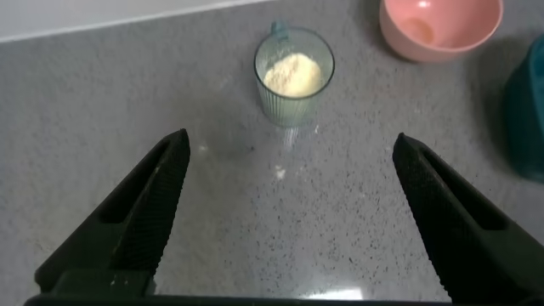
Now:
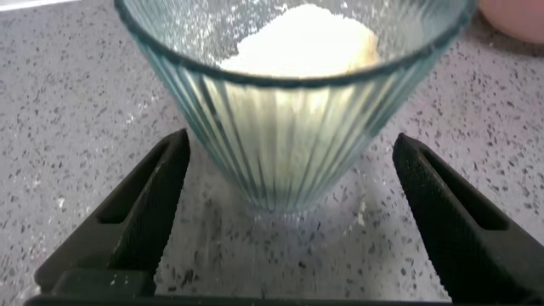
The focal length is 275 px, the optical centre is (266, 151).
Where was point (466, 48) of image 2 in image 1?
[377, 55]
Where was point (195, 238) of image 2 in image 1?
[253, 135]
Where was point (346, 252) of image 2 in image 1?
[309, 141]
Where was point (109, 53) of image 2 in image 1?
[204, 49]
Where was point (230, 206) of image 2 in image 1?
[266, 123]
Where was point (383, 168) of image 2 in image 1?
[328, 111]
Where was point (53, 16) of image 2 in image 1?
[168, 23]
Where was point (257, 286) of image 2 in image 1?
[276, 151]
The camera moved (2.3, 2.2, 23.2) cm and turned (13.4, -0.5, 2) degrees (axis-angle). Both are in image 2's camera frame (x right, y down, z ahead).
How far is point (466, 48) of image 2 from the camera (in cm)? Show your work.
Same point in image 1: (377, 55)
Lens distortion: small
Without the rotation = (377, 55) rotated by (-13.4, 0.5, -2) degrees = (372, 119)
Shift in x = 372 - 466 = -94 px
Pixels from centre = 372 - 266 = 106 px
Depth = (focal length * move right - pixels from centre * move ahead) / shift = (275 * 2.3 - 106 * 23.2) / (-94) = (632.5 - 2459.2) / (-94) = -1826.7 / (-94) = 19.4 cm
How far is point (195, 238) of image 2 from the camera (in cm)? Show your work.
Same point in image 1: (253, 135)
Lens distortion: small
Without the rotation = (253, 135) rotated by (-13.4, 0.5, -2) degrees = (256, 200)
Shift in x = 256 - 195 = 61 px
Pixels from centre = 256 - 266 = -10 px
Depth = (focal length * move right - pixels from centre * move ahead) / shift = (275 * 2.3 - (-10) * 23.2) / 61 = (632.5 - (-232)) / 61 = 864.5 / 61 = 14.2 cm
